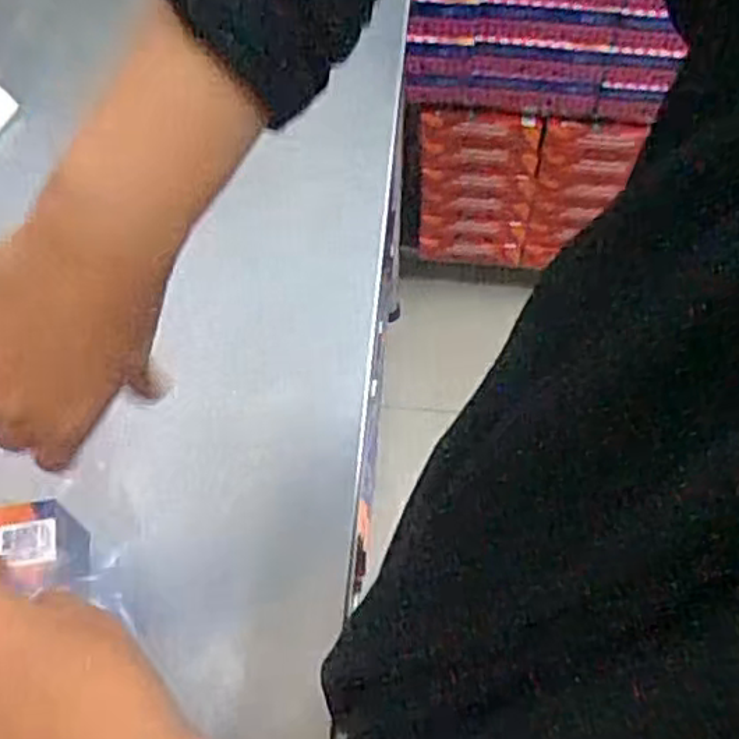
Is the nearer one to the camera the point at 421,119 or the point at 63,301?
the point at 63,301

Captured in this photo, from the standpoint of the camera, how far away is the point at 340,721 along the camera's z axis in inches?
17.49

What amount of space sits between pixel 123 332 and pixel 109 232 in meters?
0.042

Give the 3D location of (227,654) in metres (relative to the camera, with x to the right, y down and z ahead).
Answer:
(-0.078, 0.159, 0.482)

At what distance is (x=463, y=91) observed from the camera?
1.214 m

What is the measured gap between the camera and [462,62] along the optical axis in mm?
1161

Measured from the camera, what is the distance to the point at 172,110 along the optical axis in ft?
1.028

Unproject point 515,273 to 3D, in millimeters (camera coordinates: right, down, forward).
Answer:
(295, -193, 1694)

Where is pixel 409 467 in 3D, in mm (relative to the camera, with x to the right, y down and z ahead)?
(74, 177, 1534)

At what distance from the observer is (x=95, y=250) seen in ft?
1.065

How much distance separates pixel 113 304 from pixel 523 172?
3.669ft

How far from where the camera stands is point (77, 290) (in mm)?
328

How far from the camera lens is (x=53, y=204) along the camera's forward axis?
31.1 centimetres

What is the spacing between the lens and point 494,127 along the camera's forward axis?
1278 mm

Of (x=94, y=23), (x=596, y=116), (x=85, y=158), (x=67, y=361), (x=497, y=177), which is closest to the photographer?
(x=85, y=158)

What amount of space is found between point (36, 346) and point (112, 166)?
75 mm

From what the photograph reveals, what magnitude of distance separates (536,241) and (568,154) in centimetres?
21.6

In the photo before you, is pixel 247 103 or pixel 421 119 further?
pixel 421 119

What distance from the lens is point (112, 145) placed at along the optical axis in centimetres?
31.0

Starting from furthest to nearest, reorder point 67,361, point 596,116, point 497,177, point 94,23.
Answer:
point 497,177 → point 596,116 → point 94,23 → point 67,361

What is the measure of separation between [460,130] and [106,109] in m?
1.045

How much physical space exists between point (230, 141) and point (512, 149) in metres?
1.059

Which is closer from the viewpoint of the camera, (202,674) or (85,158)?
(85,158)
